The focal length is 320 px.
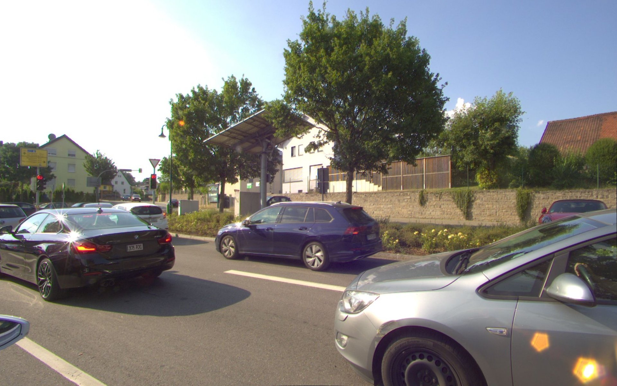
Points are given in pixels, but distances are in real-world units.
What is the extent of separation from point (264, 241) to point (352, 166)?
4.79m

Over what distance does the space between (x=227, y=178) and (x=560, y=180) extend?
19.7 metres

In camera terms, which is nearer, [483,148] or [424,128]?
[424,128]

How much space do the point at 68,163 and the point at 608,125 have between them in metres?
80.4

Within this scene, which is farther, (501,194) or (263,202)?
(501,194)

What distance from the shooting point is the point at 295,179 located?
42578 mm

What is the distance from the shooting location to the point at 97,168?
5384 centimetres

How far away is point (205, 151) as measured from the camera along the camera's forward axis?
1674 centimetres

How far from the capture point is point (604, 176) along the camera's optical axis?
55.9 ft

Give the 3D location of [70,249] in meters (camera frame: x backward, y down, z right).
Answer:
(-4.60, 0.70, -3.49)

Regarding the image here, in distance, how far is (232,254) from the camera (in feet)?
27.1

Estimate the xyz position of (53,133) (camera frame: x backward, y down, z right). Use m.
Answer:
(-62.63, -12.48, -50.78)

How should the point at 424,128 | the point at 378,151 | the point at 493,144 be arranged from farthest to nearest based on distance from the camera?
the point at 493,144 → the point at 378,151 → the point at 424,128

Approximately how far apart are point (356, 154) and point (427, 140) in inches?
88.9

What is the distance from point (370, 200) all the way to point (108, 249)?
77.6ft

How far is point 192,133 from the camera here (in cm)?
1650

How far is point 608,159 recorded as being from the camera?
16839 millimetres

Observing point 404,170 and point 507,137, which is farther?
point 404,170

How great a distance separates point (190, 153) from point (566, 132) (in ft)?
128

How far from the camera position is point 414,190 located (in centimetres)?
2442

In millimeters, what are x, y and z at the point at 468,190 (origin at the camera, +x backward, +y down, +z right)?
(-21019, -529, 10655)

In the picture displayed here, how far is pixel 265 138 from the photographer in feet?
50.7

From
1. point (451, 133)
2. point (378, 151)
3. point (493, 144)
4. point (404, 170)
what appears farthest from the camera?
point (404, 170)
